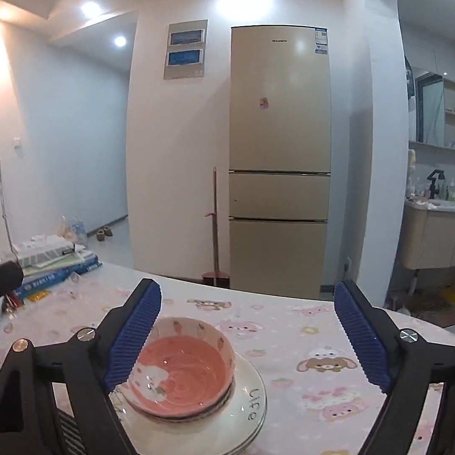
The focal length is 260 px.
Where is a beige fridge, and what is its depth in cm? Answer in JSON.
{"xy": [279, 106], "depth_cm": 121.6}
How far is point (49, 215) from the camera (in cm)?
220.7
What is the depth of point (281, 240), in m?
1.344
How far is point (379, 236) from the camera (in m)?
1.368
